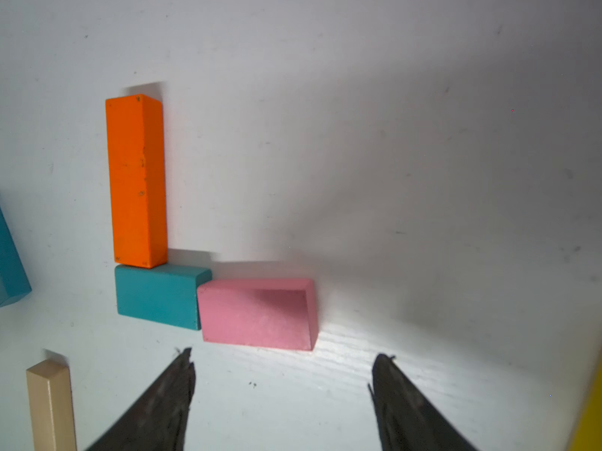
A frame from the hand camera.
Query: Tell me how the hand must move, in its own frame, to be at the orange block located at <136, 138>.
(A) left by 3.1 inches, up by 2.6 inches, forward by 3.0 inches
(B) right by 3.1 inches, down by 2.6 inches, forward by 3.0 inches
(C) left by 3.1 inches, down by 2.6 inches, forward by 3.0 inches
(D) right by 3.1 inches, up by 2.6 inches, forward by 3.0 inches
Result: (A) left by 3.1 inches, up by 2.6 inches, forward by 3.0 inches
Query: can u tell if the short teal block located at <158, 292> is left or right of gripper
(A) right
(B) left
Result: (B) left
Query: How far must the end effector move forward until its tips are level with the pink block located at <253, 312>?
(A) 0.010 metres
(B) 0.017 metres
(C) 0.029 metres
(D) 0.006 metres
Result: (C) 0.029 metres
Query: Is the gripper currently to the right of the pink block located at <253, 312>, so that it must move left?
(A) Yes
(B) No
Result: (A) Yes
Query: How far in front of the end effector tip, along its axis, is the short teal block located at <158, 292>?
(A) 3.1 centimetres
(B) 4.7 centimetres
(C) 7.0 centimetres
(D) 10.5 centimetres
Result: (B) 4.7 centimetres
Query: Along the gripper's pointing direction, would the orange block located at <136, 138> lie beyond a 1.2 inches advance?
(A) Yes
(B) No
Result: (A) Yes
